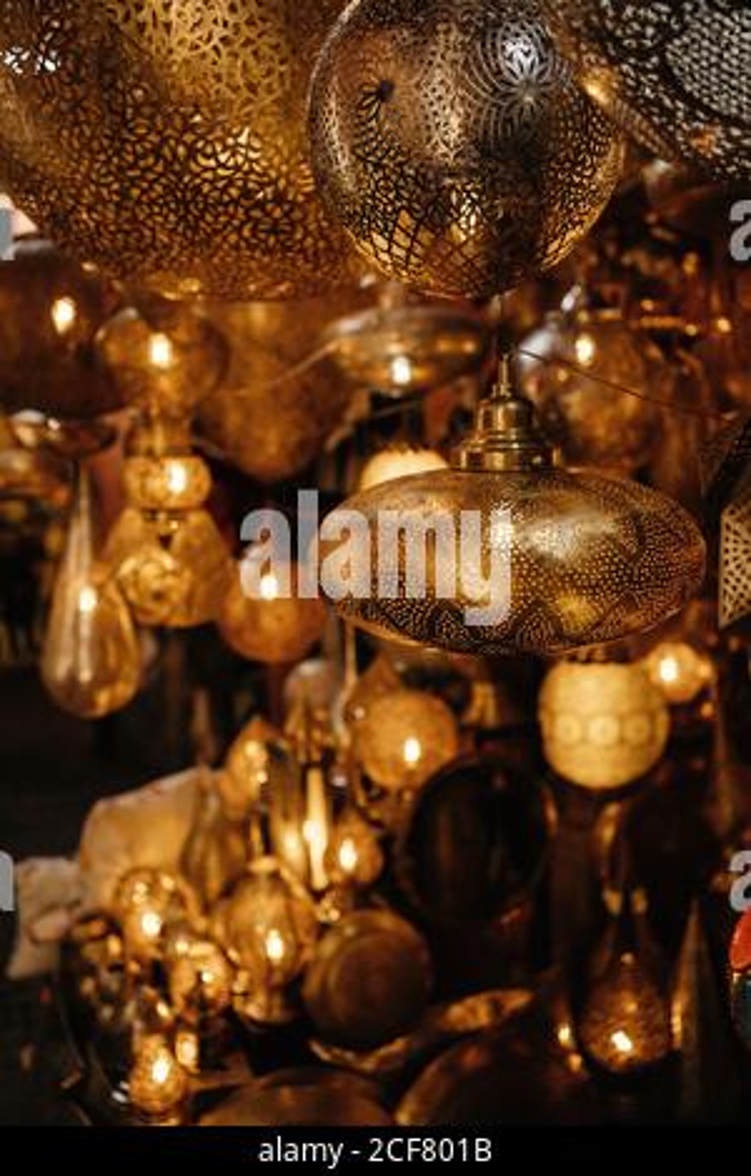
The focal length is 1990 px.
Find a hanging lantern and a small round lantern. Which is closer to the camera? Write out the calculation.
Hanging lantern: pixel (511, 551), depth ~ 177.5 cm
Small round lantern: pixel (602, 724), depth ~ 262.3 cm
Depths: 177.5 < 262.3
Closer: hanging lantern
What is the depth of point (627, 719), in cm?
262.2
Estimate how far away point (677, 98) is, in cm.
152.7
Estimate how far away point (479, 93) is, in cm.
166.2
